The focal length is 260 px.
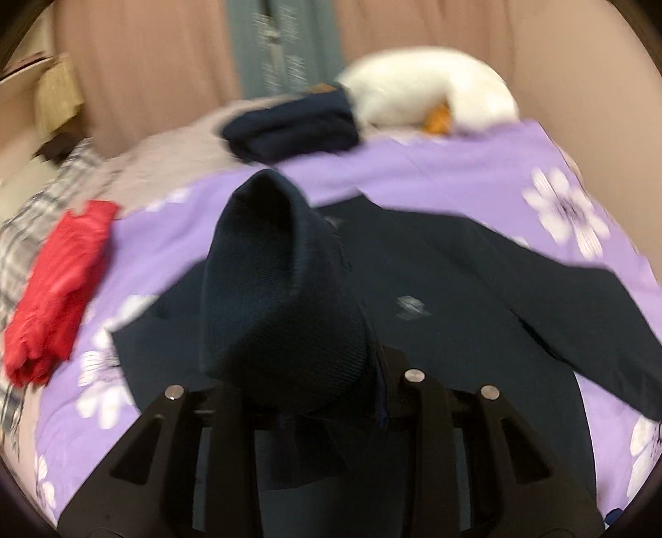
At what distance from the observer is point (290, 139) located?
1.463 ft

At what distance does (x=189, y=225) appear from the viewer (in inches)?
18.71

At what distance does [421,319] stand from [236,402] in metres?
0.24

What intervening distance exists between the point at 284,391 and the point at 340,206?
0.37 m

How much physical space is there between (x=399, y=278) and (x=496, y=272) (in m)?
0.13

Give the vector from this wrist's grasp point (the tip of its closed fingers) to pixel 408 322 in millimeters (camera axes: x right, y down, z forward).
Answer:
(86, 30, 136)

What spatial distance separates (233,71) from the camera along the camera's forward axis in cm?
79.2

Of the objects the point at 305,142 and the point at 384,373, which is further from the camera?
the point at 305,142

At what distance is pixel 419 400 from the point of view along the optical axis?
0.222 ft

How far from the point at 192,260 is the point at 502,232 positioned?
1.824 ft

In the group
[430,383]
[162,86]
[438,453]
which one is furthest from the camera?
[162,86]

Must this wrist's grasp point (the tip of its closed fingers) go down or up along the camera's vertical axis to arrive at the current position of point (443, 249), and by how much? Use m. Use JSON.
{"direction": "up", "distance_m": 0.055}

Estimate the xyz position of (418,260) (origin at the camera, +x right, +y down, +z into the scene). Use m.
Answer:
(0.119, -0.004, 0.329)

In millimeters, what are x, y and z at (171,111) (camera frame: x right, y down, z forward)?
(-754, -727, 867)

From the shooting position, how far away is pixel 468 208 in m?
0.40

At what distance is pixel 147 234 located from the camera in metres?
0.48

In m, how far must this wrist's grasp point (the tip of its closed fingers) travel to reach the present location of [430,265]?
0.23

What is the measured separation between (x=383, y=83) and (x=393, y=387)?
0.63 m

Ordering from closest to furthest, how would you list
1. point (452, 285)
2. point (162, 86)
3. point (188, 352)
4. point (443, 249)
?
point (188, 352), point (452, 285), point (443, 249), point (162, 86)

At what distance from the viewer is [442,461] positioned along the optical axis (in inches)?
1.70

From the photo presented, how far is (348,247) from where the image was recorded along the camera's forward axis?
366 mm

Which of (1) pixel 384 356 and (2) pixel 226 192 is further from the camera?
(2) pixel 226 192

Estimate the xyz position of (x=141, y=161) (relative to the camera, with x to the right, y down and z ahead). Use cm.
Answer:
(-78.6, -42.5, 77.3)

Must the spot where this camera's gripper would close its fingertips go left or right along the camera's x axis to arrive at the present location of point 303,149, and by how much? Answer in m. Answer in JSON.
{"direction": "left", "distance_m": 0.054}

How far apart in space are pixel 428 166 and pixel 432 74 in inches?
9.78

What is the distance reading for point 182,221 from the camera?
475mm

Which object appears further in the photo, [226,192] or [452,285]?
[226,192]
